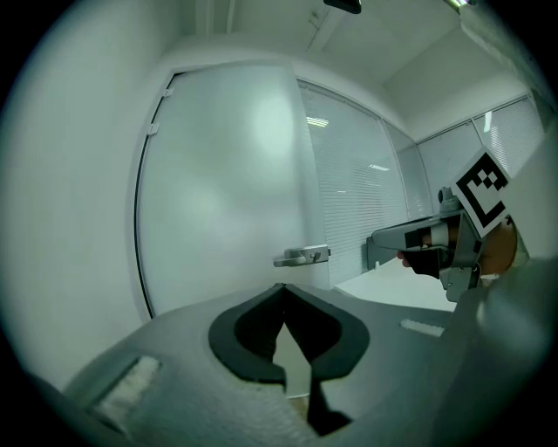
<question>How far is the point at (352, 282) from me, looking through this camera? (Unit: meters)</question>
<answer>Somewhere near 0.688m.</answer>
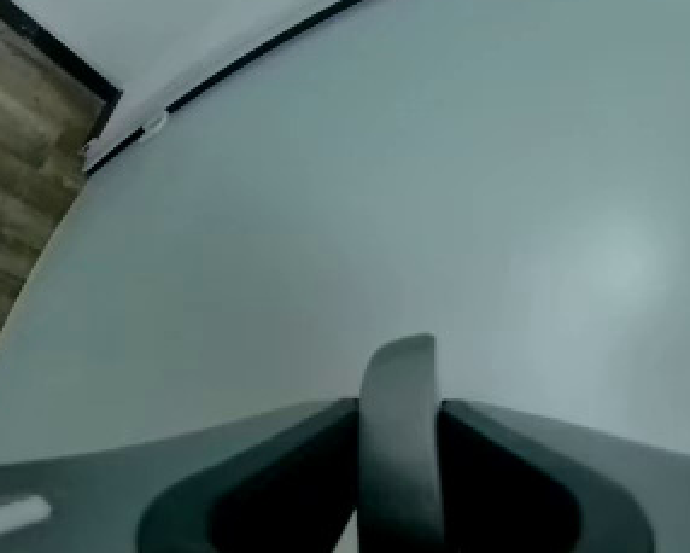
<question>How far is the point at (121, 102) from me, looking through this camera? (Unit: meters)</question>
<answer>Somewhere near 0.795m.</answer>
